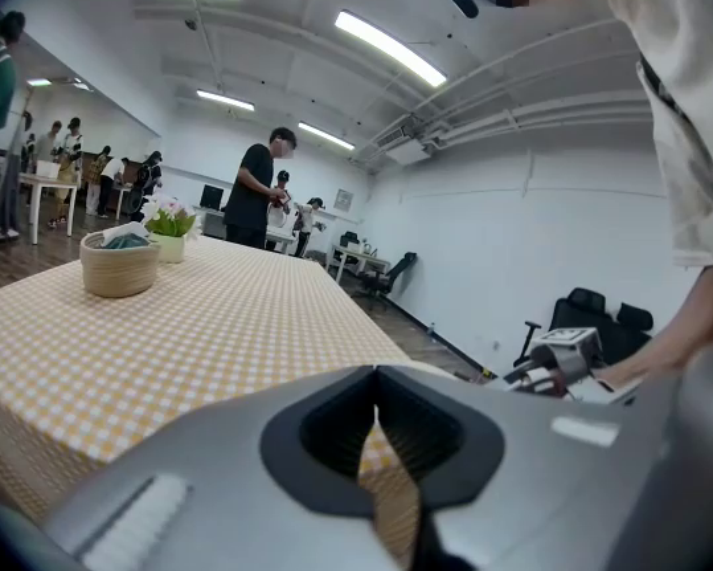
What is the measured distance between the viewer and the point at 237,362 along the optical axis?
0.826ft

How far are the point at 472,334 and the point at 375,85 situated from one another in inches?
142.79

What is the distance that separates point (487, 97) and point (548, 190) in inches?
53.71

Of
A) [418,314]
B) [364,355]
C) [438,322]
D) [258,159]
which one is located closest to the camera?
[364,355]

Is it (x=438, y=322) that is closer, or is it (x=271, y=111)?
(x=438, y=322)

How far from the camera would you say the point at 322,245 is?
524.9 cm

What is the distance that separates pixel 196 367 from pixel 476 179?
3.190 metres

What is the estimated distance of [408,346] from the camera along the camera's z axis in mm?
2198

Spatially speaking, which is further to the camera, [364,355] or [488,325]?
[488,325]

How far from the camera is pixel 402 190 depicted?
3.858 m

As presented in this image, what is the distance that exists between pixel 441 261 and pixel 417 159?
202.3 centimetres

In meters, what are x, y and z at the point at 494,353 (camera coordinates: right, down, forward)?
(1.455, 0.755, 1.838)

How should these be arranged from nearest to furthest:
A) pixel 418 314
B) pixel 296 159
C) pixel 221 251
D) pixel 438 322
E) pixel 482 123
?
pixel 221 251
pixel 482 123
pixel 438 322
pixel 418 314
pixel 296 159

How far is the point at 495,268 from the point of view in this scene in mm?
1973

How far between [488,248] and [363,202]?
3.991 metres

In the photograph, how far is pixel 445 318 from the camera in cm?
251.4

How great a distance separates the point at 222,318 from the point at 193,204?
5.146 meters

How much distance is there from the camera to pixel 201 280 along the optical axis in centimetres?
45.7

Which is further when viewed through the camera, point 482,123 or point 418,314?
point 418,314

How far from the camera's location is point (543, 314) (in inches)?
57.10

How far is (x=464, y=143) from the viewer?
2.466 metres

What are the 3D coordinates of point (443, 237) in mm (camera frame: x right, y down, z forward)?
(1292, -695, 2737)

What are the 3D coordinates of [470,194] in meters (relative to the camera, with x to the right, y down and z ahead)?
(1.586, -1.260, 2.361)
